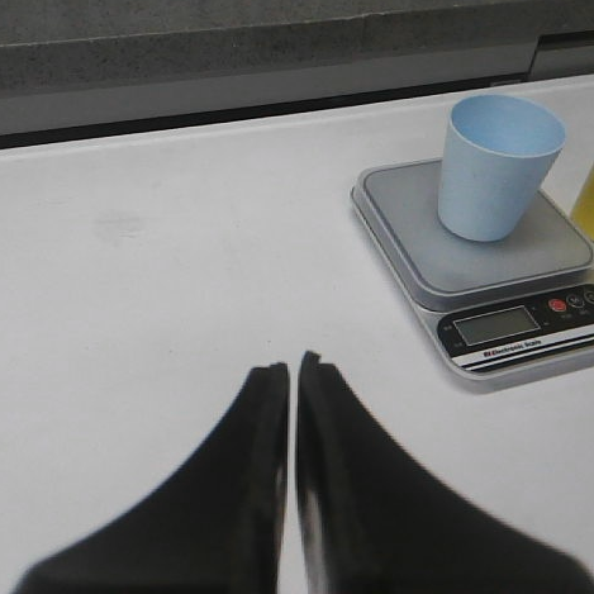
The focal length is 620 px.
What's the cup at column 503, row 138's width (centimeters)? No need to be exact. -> about 7 centimeters
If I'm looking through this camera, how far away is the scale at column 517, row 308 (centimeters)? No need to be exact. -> about 43 centimeters
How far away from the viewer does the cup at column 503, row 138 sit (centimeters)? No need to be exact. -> about 44 centimeters
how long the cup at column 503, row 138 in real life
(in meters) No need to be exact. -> about 0.10 meters
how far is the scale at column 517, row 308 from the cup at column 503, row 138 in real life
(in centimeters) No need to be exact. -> about 12 centimeters
